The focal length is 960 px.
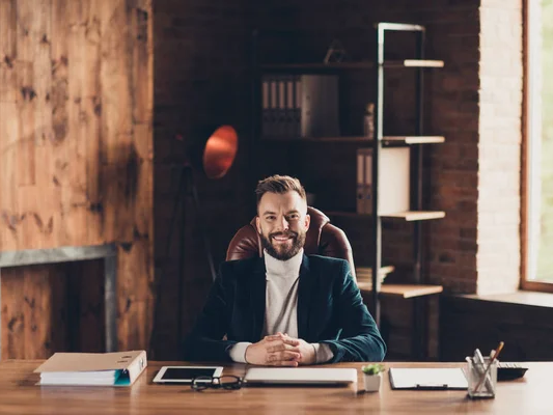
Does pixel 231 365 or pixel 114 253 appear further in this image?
pixel 114 253

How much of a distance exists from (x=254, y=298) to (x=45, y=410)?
0.94 meters

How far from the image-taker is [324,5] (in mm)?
5414

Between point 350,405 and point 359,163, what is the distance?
8.07 ft

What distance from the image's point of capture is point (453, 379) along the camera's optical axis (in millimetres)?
2896

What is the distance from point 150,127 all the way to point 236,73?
62 cm

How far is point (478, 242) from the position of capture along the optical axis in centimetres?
503

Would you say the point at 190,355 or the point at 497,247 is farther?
the point at 497,247

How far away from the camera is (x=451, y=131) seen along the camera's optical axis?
16.6 ft

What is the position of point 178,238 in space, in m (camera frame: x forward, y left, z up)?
(5.30, 0.54, -0.17)

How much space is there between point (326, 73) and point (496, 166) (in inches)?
42.9

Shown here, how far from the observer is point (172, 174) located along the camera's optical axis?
207 inches

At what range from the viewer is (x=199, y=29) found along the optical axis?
5.30m

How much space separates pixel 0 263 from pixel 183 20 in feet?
5.39

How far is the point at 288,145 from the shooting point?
5602 mm

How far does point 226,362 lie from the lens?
10.3ft

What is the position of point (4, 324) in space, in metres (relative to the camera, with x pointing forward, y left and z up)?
(4.82, 1.36, -0.59)

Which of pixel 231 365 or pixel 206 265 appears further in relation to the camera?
pixel 206 265

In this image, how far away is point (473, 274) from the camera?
505 cm

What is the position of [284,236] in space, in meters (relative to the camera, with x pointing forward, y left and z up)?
(3.32, -0.03, -0.10)

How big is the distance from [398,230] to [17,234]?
6.63ft
